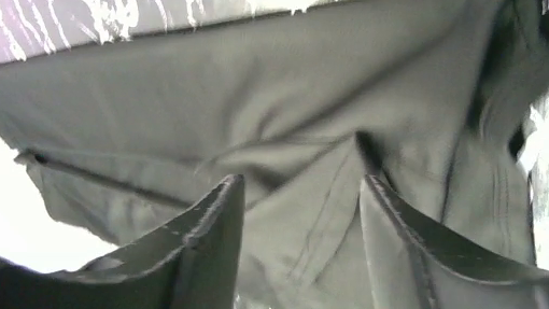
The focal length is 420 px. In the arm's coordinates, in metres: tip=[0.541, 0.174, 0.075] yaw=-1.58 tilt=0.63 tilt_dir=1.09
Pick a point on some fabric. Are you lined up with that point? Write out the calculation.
Fabric: at (408, 89)
Going straight down, the gripper lands at: (376, 105)
Error right in the picture ≈ 0.014 m
Error up in the picture ≈ 0.012 m
Picture right, in the arm's axes = (cos(yaw), sin(yaw)) = (cos(-1.58), sin(-1.58)) = (-0.009, -1.000)
Picture up, in the arm's axes = (-sin(yaw), cos(yaw)) = (1.000, -0.009)
Move = error right × picture right + error up × picture up = 0.014 × (-0.009, -1.000) + 0.012 × (1.000, -0.009) = (0.012, -0.014) m
Goal = tip + move = (0.541, 0.174) + (0.012, -0.014) = (0.553, 0.160) m
Length of the move = √(0.012² + (-0.014)²) = 0.018 m
Lined up (within 0.02 m)? 0.018 < 0.02, so yes
